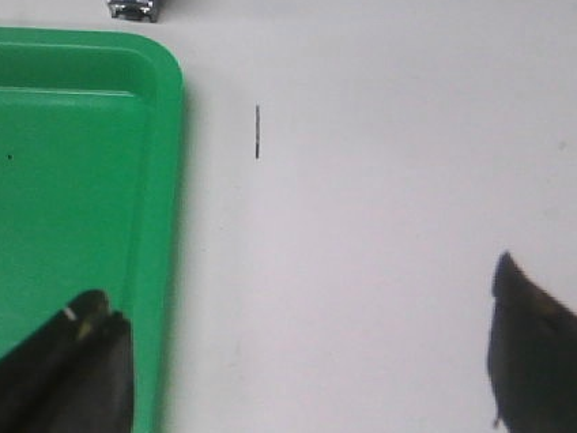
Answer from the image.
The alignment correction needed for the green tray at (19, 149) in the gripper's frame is 15.6 cm left and 6.0 cm down.
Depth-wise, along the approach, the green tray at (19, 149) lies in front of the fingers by 25.1 cm.
